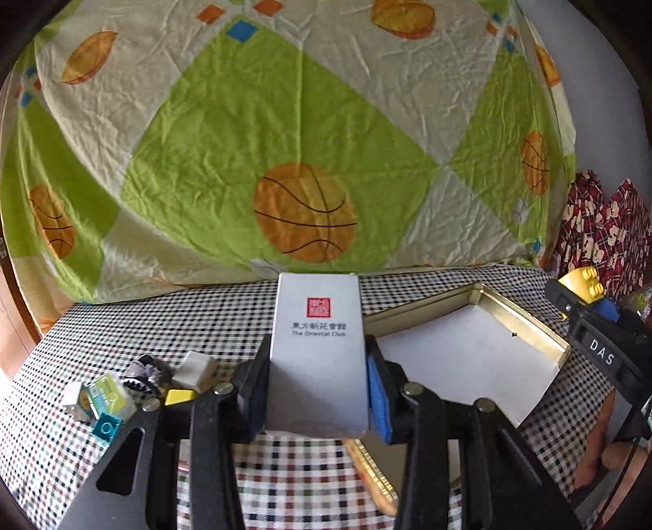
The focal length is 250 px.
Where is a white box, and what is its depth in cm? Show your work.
Location: (318, 370)
Endpoints: (270, 355), (365, 356)
Apparent span = sqrt((365 - 270)^2 + (356 - 355)^2) = 95 px
True span ≈ 4.0 cm
Distance = focal length * true span / apparent span = 250 * 4.0 / 95 = 10.5 cm
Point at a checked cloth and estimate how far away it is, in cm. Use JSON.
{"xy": [293, 482], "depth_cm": 15.4}
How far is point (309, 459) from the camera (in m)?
0.17
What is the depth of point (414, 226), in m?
0.41
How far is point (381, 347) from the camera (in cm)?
29.1
